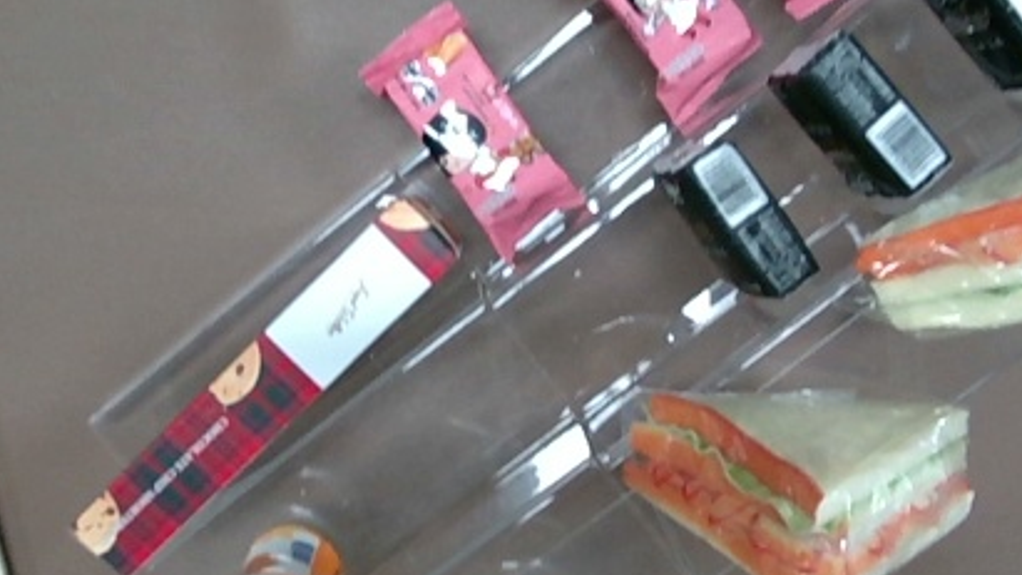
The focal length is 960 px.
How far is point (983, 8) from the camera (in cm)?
39.9
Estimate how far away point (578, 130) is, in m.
0.54
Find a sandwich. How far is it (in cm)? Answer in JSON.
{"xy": [819, 489], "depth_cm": 31.4}
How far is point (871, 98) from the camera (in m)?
0.40
